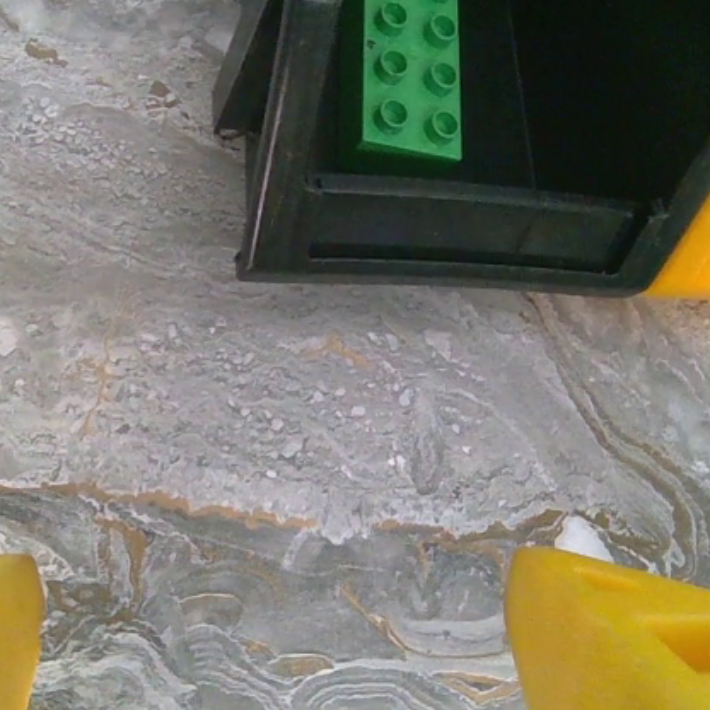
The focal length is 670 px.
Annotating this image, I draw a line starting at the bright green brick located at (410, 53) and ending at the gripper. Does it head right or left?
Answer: left
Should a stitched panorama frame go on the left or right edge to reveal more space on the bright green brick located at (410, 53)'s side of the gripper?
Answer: right
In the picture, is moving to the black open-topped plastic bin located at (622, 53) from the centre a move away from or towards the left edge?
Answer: away from
